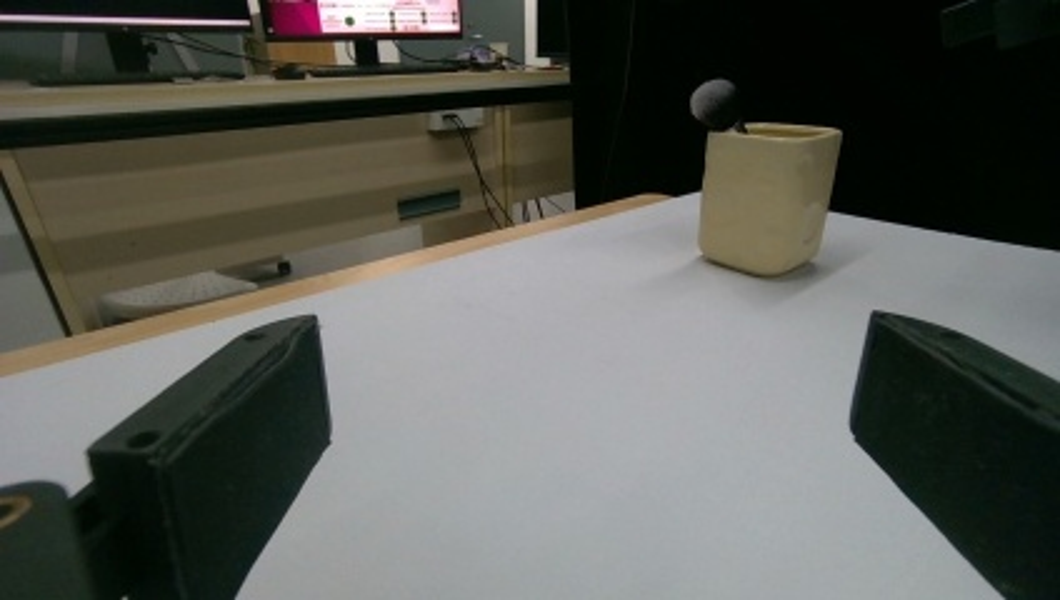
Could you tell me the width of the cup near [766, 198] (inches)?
Somewhere near 4 inches.
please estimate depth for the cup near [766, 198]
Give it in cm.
Estimated at 40 centimetres.
